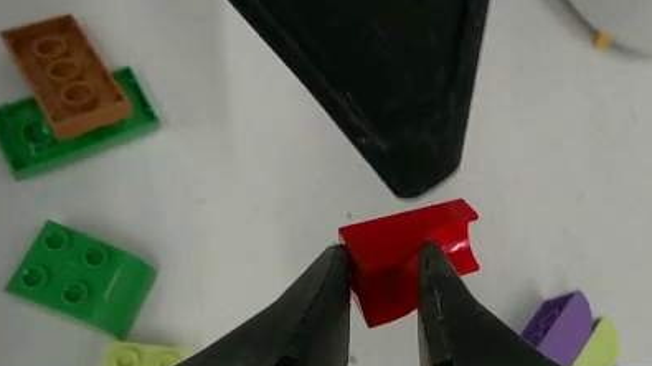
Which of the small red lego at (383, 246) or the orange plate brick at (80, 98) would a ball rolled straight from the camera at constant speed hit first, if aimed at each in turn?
the small red lego

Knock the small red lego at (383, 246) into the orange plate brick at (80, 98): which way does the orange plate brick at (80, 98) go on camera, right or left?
left

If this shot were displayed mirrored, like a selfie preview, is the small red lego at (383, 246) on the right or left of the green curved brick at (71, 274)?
left

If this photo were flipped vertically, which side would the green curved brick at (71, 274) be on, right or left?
left

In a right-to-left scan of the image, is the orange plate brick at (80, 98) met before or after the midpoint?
after

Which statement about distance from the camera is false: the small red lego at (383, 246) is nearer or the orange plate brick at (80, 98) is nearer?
the orange plate brick is nearer

